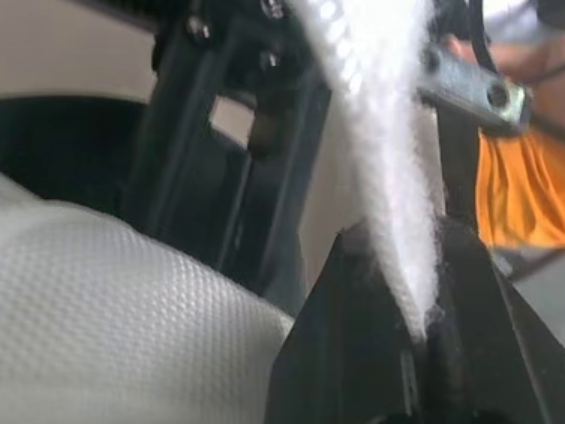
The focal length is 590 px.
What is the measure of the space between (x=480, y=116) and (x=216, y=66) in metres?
0.058

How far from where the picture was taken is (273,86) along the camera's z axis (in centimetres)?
11.7

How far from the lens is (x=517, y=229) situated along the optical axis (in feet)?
2.942

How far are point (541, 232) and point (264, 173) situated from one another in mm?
881

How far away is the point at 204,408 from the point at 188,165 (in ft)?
0.162

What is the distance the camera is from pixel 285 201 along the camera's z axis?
0.115 meters

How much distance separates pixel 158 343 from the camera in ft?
0.251

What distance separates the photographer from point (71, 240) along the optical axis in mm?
85

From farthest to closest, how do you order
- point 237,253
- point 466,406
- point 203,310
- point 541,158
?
1. point 541,158
2. point 237,253
3. point 203,310
4. point 466,406

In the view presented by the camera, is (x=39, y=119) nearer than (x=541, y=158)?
Yes

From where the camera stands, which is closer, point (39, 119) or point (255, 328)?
point (255, 328)

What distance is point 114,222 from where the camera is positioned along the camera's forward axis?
0.311 feet

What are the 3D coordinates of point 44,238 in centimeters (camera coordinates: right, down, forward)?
(-3.2, 0.4, 8.3)

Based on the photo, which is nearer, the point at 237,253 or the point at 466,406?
the point at 466,406

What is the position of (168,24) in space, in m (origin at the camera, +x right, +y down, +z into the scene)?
(-0.023, -0.038, 0.121)

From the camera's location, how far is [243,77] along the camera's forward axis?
115 millimetres

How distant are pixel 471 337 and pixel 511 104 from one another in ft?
0.266

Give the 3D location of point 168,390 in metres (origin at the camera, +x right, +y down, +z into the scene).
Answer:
(-0.013, 0.021, 0.073)

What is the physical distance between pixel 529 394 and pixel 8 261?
6.4 cm

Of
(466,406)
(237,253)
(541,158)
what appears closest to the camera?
(466,406)

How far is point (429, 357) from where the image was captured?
0.063 m

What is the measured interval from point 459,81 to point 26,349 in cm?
9.5

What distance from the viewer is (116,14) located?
0.126m
